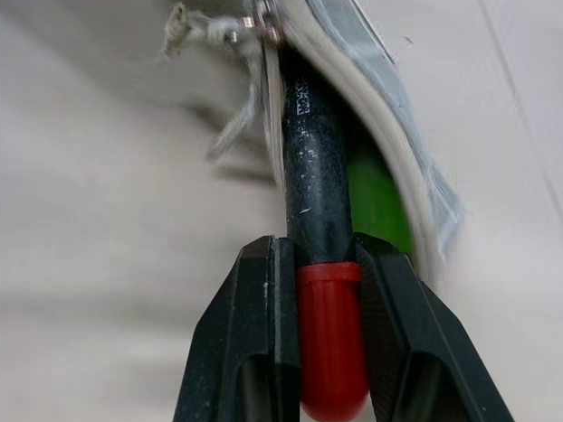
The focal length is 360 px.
By what amount is pixel (278,83) deeper than pixel (291,308), in inches?
1.3
By what amount is pixel (262,64) deeper than pixel (384,293), in inches?
1.3
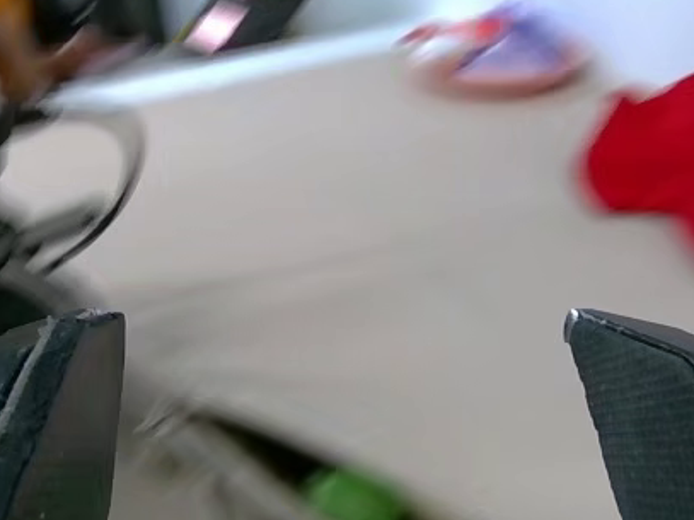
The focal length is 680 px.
By what amount is pixel (648,213) deeper than pixel (619,416), in inches?
17.7
By what amount is pixel (307,495) deeper than pixel (58,394), in inches?
8.8
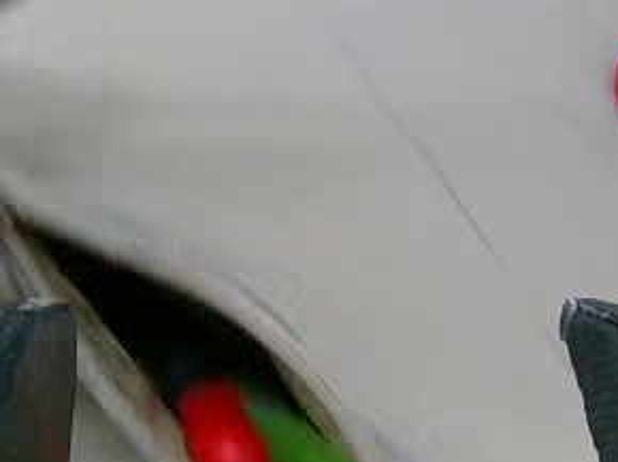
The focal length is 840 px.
By what amount is pixel (614,69) deeper than the red marker at (222,441), in inches?
14.3
